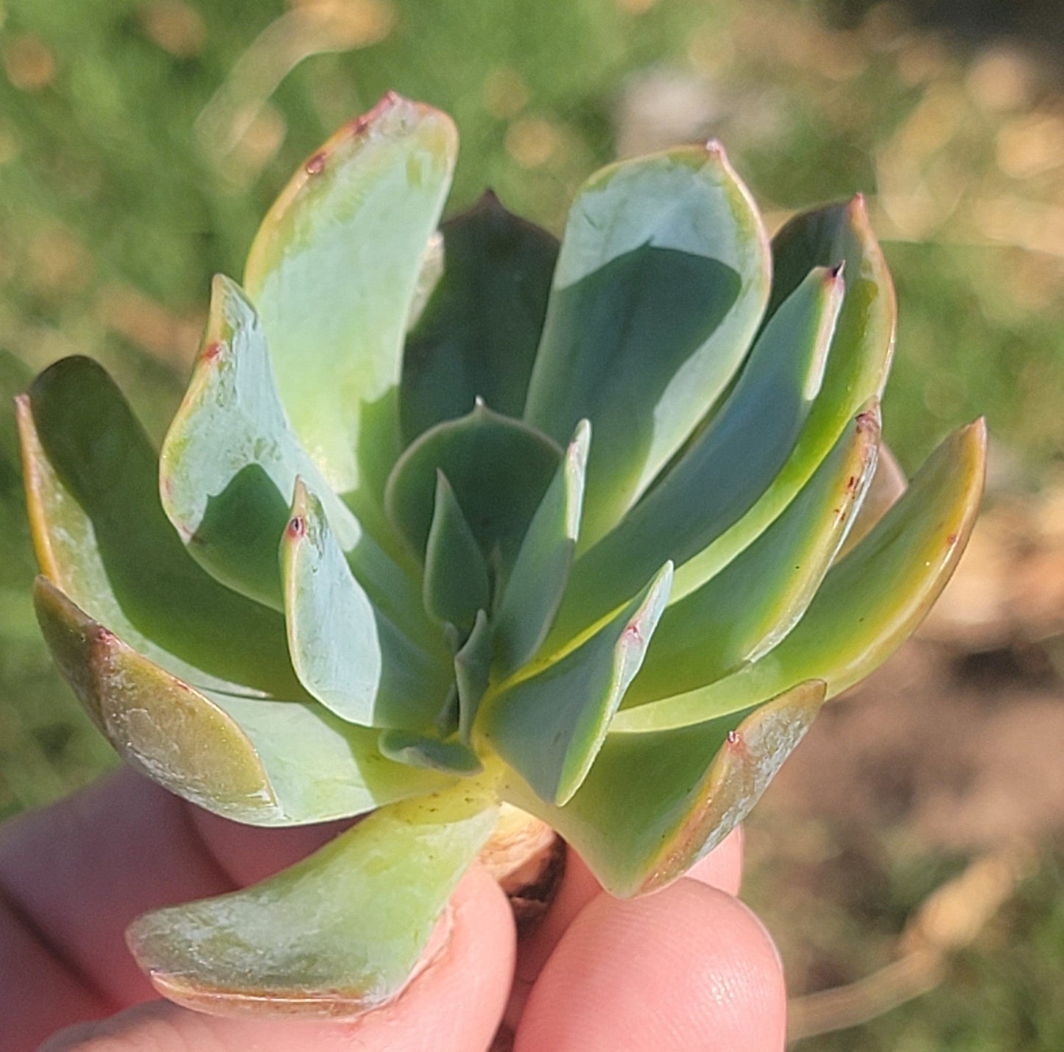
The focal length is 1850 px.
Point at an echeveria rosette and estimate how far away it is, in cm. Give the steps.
Position in the image: (480, 542)
Edges: (122, 751), (889, 297)
Apparent span = √((889 − 122)² + (751 − 297)²) = 891 px
Physical span ≈ 6.1 cm
Depth = focal length × physical span ÷ apparent span = 1850 × 6.1 ÷ 891 = 12.7 cm
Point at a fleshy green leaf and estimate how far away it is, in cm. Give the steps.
Position in the image: (222, 734)
Edges: (43, 635), (427, 791)
Apparent span = √((427 − 43)² + (791 − 635)²) = 414 px
Physical span ≈ 2.5 cm
Depth = focal length × physical span ÷ apparent span = 1850 × 2.5 ÷ 414 = 11.2 cm
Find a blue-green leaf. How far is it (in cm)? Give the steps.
Position in the image: (646, 315)
Edges: (582, 548), (697, 149)
Apparent span = √((697 − 582)² + (548 − 149)²) = 415 px
Physical span ≈ 3.0 cm
Depth = focal length × physical span ÷ apparent span = 1850 × 3.0 ÷ 415 = 13.4 cm
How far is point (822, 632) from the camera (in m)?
0.12
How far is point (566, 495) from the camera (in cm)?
11.8
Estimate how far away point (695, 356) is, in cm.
13.3
